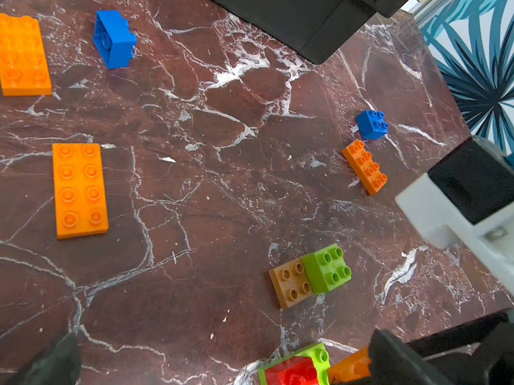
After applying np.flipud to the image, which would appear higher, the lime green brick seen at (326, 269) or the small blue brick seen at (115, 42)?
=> the lime green brick
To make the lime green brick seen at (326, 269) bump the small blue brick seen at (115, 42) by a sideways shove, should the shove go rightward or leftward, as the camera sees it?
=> leftward
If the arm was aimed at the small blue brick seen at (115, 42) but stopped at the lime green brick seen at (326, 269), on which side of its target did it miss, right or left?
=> right
